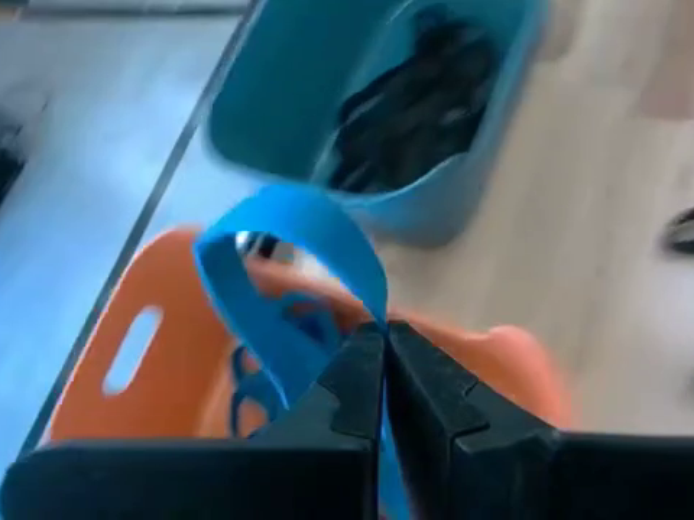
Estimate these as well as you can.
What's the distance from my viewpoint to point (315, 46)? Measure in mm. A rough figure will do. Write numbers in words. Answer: Three hundred ninety-three millimetres
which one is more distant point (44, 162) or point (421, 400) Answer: Point (44, 162)
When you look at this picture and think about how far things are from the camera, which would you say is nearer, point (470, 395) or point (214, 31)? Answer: Point (470, 395)
